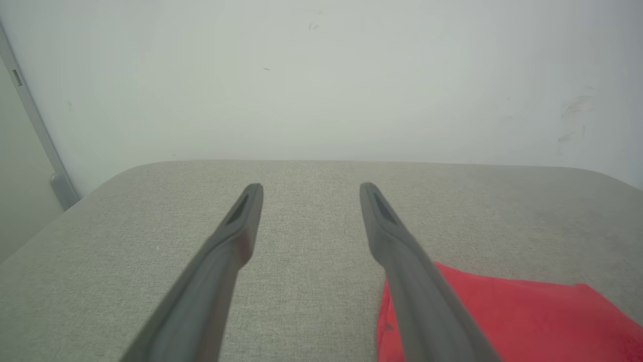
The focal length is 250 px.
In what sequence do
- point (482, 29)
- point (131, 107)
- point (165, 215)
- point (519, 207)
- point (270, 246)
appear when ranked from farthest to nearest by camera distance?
1. point (131, 107)
2. point (482, 29)
3. point (519, 207)
4. point (165, 215)
5. point (270, 246)

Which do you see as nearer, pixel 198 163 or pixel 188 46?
pixel 198 163

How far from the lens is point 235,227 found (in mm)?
78

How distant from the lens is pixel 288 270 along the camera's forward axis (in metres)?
0.264

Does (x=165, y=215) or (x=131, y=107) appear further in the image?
(x=131, y=107)

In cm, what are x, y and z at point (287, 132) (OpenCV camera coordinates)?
(-8.7, -10.3, 66.2)

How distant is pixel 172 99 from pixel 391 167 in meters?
0.557

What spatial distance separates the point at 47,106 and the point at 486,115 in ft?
3.853

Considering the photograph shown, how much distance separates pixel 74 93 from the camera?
606 mm

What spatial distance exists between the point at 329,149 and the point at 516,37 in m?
0.523

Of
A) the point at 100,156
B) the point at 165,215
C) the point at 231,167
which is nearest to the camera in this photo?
the point at 165,215

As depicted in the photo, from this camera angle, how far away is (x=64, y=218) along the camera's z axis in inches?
13.67

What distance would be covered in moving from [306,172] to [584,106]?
0.809 meters

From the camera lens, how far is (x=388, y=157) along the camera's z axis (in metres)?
0.702

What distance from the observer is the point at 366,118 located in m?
0.648

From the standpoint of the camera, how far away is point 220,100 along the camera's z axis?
0.620 m

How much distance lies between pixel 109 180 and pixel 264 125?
1.142 ft

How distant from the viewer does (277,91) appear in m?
0.612

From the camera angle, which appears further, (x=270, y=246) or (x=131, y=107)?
(x=131, y=107)

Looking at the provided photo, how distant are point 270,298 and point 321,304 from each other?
0.161ft

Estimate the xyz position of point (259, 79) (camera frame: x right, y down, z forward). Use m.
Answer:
(-0.144, -0.221, 0.598)

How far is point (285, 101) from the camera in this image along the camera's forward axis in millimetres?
623

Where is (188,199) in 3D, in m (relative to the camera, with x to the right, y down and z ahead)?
(-0.201, 0.043, 0.376)
